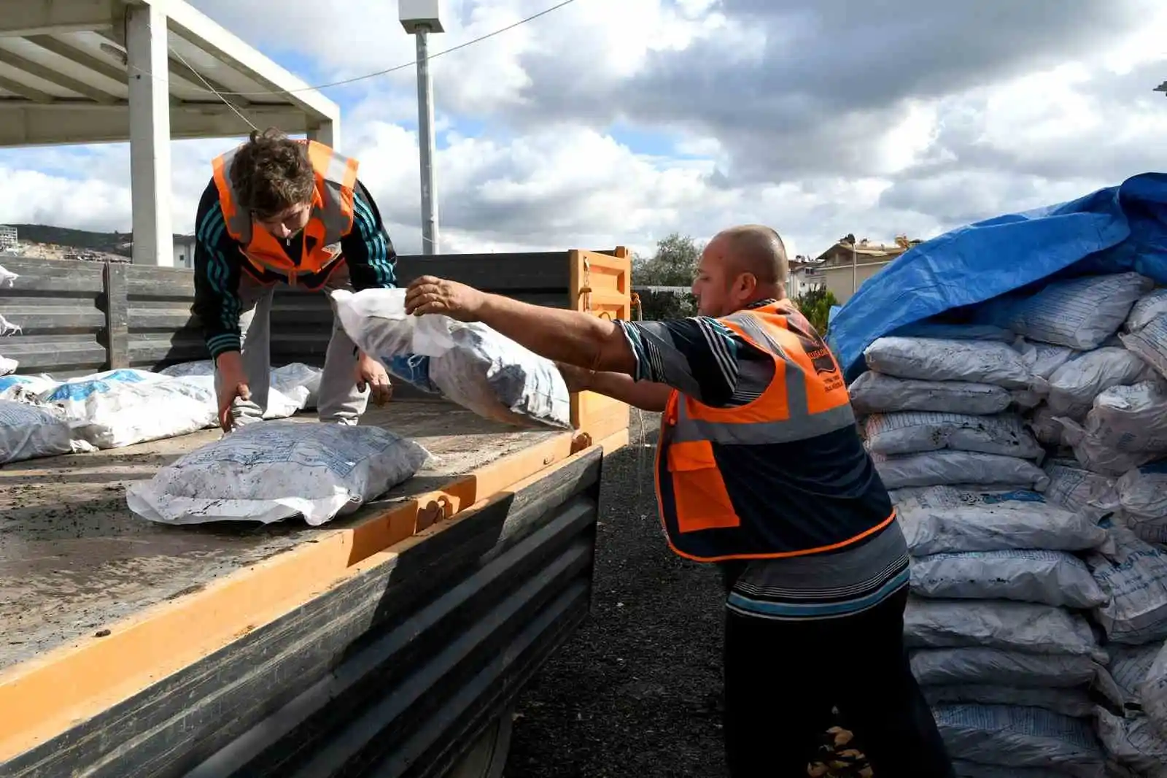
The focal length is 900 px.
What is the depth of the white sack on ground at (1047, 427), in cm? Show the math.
Edges: (1036, 407), (1059, 445)
Actual size ≈ 14.7 cm
Size in the image = sqrt((1059 - 1036)^2 + (445 - 407)^2) = 44 px
Depth = focal length * actual size / size in the image = 900 * 14.7 / 44 = 300.7 cm
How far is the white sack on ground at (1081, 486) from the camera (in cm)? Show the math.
Edges: (1045, 473), (1117, 497)
Actual size ≈ 24.1 cm
Size in the image = sqrt((1117 - 1045)^2 + (497 - 473)^2) = 76 px
Depth = focal length * actual size / size in the image = 900 * 24.1 / 76 = 285.4 cm
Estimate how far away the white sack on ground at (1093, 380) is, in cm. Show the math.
Edges: (1048, 406), (1135, 354)
Actual size ≈ 30.8 cm
Size in the image = sqrt((1135 - 1048)^2 + (406 - 354)^2) = 101 px
Depth = focal length * actual size / size in the image = 900 * 30.8 / 101 = 274.5 cm
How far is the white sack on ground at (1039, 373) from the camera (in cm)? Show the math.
Edges: (1023, 337), (1023, 409)
Actual size ≈ 23.3 cm
Size in the image = 409 - 337 = 72 px
Depth = focal length * actual size / size in the image = 900 * 23.3 / 72 = 291.2 cm
